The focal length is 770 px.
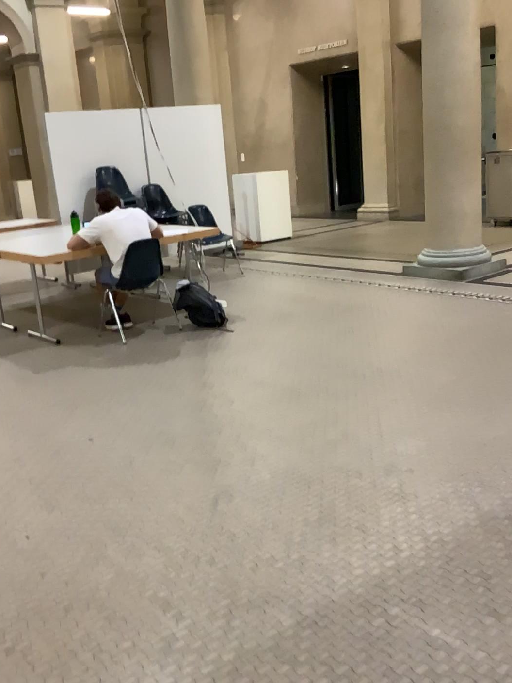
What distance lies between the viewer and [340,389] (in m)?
4.64

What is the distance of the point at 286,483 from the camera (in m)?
3.43

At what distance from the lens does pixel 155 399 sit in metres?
4.68

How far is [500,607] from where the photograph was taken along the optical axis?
2.42 meters

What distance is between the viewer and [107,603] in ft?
8.55

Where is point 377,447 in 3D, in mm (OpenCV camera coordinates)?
(586, 513, 3747)

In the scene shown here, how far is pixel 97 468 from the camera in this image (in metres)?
3.73

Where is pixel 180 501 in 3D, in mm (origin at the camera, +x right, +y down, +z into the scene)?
(-322, 688, 3320)

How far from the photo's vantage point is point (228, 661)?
7.45 ft

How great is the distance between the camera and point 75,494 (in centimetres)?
346

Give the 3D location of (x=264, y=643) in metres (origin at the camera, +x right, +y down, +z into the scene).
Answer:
(0.03, 0.91, 2.34)

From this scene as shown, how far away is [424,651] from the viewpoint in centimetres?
225
